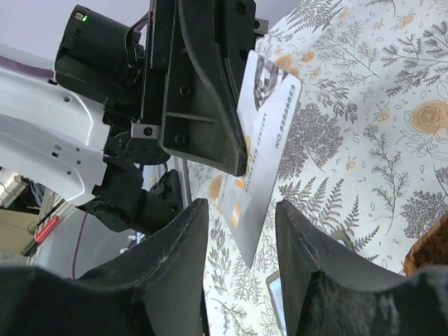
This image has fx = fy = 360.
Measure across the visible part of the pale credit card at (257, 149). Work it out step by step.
Actual span ~ 8.3 cm
Edges: (236, 244), (276, 64)
Span in pixels = sqrt((276 - 236)**2 + (244 - 64)**2) = 184 px
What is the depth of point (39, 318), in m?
0.034
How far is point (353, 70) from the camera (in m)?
0.468
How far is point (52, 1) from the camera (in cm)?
59.0
